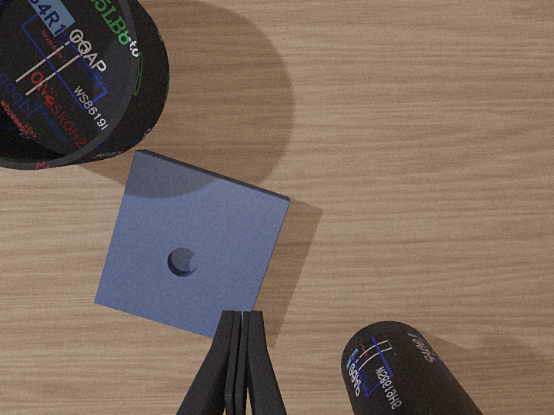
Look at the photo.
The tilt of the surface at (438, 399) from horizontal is 90°.
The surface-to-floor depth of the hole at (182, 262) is 10 mm.
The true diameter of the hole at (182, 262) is 18 mm.
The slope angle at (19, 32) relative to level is 0°.
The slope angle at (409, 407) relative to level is 90°.
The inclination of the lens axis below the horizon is 80°.
